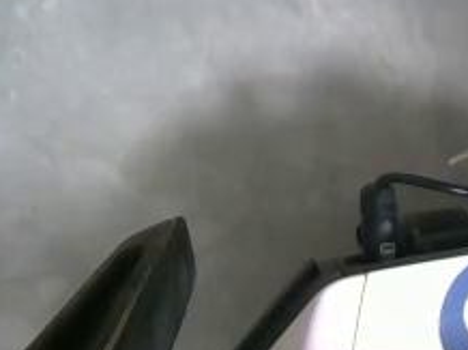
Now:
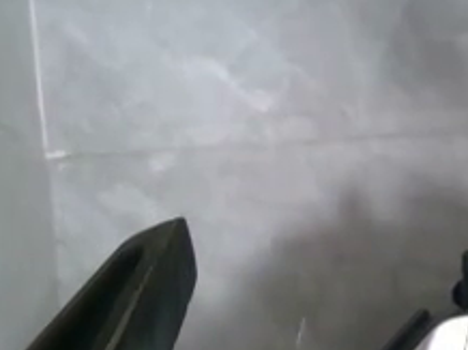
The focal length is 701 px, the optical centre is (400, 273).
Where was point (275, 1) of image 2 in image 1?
[170, 81]
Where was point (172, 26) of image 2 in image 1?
[45, 123]
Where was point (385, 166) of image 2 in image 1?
hidden
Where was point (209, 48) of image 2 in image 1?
[93, 146]
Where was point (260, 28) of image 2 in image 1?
[155, 117]
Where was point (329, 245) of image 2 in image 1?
out of view
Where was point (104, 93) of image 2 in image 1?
out of view
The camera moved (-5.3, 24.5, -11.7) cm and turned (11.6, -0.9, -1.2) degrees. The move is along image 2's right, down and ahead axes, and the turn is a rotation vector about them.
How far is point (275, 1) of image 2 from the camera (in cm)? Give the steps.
Match in image 1: (170, 81)
Lens distortion: small
Corrected for the turn = (170, 81) rotated by (-11.6, 0.9, 1.2) degrees = (192, 224)
Disparity in y = 224 - 1 = 223 px
Pixels from centre = 224 - 273 = -49 px
Depth = (focal length * move down - pixels from centre * move ahead) / disparity = (701 * 24.5 - (-49) * (-11.7)) / 223 = (17174.5 - 573.3) / 223 = 16601.2 / 223 = 74.4 cm
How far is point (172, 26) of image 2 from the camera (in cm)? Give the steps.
Match in image 1: (45, 123)
Lens distortion: small
Corrected for the turn = (45, 123) rotated by (-11.6, 0.9, 1.2) degrees = (68, 261)
Disparity in y = 261 - 26 = 235 px
Pixels from centre = 261 - 273 = -12 px
Depth = (focal length * move down - pixels from centre * move ahead) / disparity = (701 * 24.5 - (-12) * (-11.7)) / 235 = (17174.5 - 140.4) / 235 = 17034.1 / 235 = 72.5 cm
